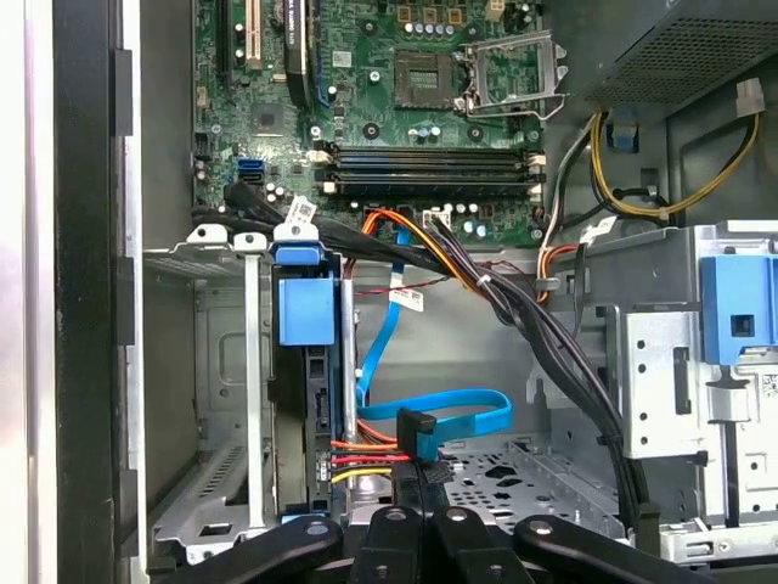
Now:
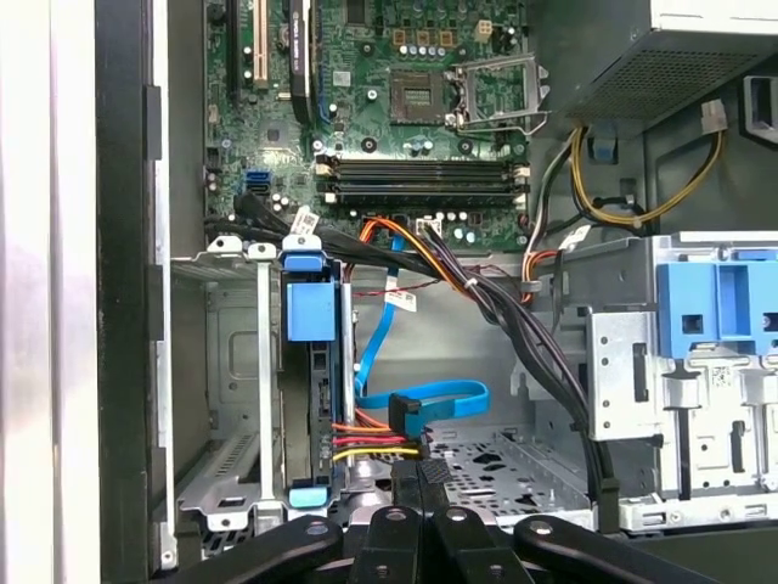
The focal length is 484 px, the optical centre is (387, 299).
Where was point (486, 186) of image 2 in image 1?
[498, 176]
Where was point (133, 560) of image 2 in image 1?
out of view
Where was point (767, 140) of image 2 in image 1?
out of view
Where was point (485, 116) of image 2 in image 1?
[497, 100]
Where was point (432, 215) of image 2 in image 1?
[439, 207]
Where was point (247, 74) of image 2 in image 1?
[239, 54]
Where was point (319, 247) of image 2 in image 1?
[315, 238]
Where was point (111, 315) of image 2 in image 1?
[72, 316]
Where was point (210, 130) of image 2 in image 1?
[199, 115]
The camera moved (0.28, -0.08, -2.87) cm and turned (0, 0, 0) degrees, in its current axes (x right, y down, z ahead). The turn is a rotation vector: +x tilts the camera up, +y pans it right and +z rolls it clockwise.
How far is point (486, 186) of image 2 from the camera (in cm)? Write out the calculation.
Same point in image 1: (498, 176)
Lens distortion: small
Without the rotation = (498, 176) rotated by (0, 0, 0) degrees = (498, 176)
Parallax in x = 498 - 486 = 12 px
Pixels from centre = 498 - 387 = 111 px
Depth = (focal length * move right - pixels from centre * move ahead) / parallax = (484 * 0.28 - 111 * (-2.87)) / 12 = (135.52 - (-318.57)) / 12 = 454.09 / 12 = 37.8 cm
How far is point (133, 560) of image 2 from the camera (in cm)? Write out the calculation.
Same point in image 1: out of view, so can't triangulate
Depth ~ 19.3 cm
